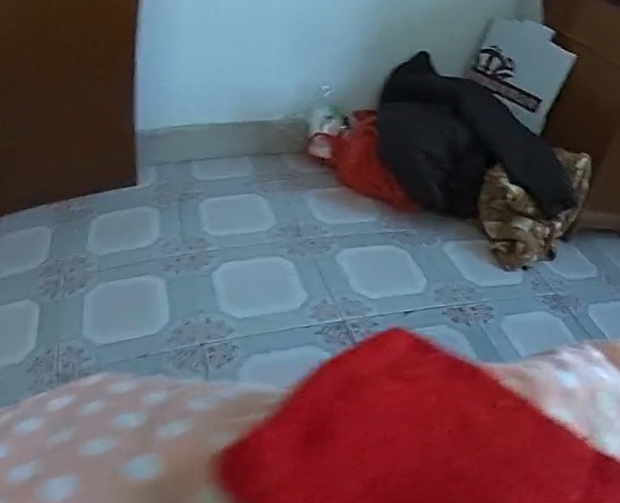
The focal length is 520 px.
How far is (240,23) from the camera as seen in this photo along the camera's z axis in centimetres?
137.4

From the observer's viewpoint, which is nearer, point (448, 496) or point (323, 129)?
point (448, 496)

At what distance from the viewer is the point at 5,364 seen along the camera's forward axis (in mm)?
879

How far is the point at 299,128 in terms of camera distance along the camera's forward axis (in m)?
1.599

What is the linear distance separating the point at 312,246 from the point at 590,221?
2.742ft

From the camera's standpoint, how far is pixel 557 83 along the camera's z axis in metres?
1.356

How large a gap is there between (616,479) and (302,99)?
1553 millimetres

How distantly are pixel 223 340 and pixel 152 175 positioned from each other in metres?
0.699

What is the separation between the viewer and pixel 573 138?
1348mm

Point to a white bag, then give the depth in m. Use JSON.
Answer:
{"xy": [518, 65], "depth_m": 1.439}

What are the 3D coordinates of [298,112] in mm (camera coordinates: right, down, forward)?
(-51, -442, 1597)

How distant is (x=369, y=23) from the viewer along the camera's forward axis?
1.460 metres

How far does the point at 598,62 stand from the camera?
4.064 ft

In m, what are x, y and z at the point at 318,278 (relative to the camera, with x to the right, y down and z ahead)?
(0.020, 0.059, 1.131)

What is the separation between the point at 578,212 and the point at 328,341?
86.3cm

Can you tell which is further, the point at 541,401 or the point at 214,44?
the point at 214,44

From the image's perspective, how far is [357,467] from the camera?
118mm

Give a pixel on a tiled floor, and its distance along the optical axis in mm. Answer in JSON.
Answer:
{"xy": [197, 274], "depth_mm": 1110}

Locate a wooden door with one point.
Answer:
(4,14)
